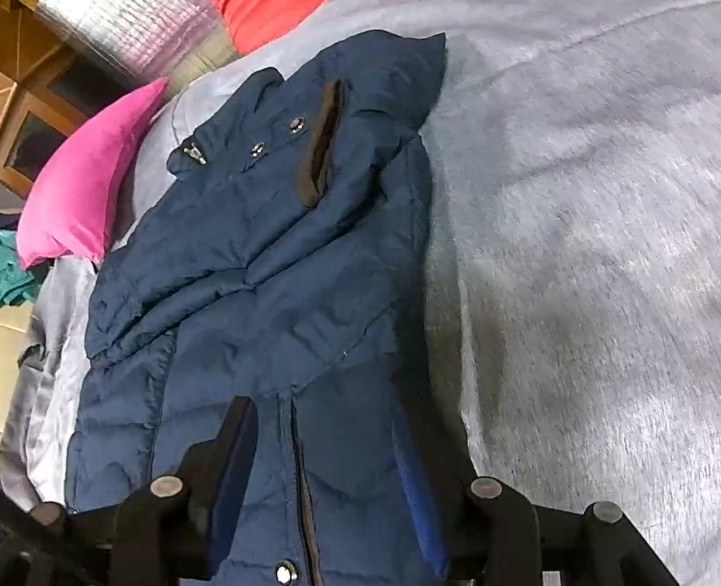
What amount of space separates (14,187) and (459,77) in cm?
141.7

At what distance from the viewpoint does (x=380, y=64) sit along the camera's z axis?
28.0 cm

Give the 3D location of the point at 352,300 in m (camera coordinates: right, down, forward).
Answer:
(-0.004, 0.004, 0.209)

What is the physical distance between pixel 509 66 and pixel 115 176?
0.682 m

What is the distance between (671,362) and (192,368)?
0.280 m

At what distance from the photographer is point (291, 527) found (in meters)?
0.173

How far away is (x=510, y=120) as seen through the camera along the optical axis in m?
0.237

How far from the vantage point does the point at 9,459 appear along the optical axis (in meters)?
0.544

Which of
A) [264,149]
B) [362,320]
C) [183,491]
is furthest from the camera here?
[264,149]

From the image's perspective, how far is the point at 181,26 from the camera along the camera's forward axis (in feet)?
2.870

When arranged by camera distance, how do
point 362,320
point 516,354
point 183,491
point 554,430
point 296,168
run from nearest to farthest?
1. point 183,491
2. point 554,430
3. point 516,354
4. point 362,320
5. point 296,168

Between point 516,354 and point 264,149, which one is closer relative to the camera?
point 516,354

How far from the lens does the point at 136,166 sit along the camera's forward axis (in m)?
0.698

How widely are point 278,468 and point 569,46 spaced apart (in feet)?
1.066

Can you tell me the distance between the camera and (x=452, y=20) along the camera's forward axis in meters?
0.331

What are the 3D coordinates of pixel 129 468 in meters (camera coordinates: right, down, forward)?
(-0.183, 0.142, 0.278)

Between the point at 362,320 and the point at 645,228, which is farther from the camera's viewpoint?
the point at 362,320

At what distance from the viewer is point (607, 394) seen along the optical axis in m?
0.134

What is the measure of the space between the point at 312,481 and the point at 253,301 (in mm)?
130

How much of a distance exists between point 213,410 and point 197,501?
18.1 centimetres

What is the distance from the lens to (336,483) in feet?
0.559

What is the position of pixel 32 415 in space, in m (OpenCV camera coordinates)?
(-0.625, 0.238, 0.597)

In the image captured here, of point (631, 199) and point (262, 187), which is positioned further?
point (262, 187)
